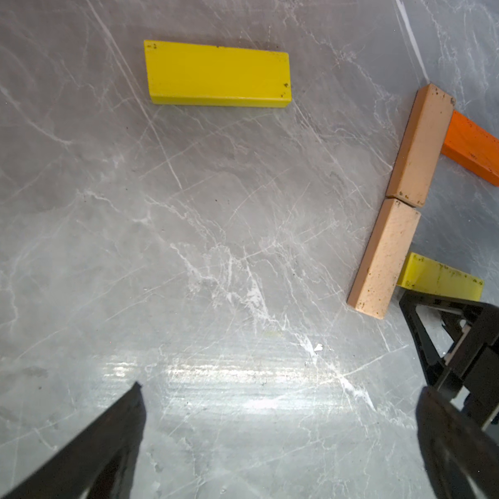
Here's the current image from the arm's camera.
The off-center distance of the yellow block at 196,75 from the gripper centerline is 5.3 centimetres to the left.
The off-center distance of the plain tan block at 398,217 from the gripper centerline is 9.3 centimetres to the right.
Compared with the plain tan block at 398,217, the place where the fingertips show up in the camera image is lower.
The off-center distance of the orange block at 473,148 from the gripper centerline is 16.4 centimetres to the right.
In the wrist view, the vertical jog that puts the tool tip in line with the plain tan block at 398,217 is 0.6 centimetres up.
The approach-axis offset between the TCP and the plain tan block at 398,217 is 14.7 centimetres.
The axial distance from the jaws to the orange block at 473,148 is 18.7 centimetres.
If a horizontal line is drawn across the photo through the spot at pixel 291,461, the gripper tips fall above it.
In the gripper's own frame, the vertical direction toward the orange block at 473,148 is up.
